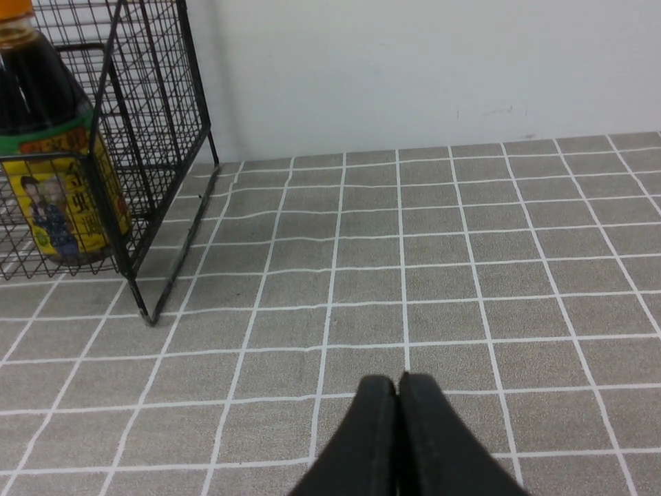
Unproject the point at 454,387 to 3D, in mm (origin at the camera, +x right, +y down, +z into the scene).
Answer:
(67, 75, 332)

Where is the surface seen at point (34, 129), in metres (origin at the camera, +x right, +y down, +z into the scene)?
(-0.152, -0.061, 0.337)

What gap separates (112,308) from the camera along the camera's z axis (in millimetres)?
423

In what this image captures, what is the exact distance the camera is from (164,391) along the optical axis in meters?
0.354

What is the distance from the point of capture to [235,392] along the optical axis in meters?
0.347

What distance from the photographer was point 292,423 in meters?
0.324

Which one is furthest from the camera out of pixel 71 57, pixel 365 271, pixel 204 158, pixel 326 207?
pixel 204 158

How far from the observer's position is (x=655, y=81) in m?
0.537

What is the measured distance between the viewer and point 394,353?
359 mm

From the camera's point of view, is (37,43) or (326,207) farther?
(326,207)

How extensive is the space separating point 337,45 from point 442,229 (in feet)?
0.628

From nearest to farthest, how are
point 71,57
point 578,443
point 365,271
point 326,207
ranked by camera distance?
1. point 578,443
2. point 365,271
3. point 326,207
4. point 71,57

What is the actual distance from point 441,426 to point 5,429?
32.1cm

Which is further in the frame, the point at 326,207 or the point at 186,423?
the point at 326,207

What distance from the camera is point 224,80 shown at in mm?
562

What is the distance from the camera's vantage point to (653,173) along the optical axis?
0.503 meters

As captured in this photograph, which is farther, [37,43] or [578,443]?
[37,43]

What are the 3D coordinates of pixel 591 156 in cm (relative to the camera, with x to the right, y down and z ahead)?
(23.0, -8.1, 53.9)

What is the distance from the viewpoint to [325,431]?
0.317 m

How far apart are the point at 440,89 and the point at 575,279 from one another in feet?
0.765

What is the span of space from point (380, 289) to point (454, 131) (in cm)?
23.1

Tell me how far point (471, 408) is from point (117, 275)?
26.9 centimetres

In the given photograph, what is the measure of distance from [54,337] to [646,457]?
344 mm
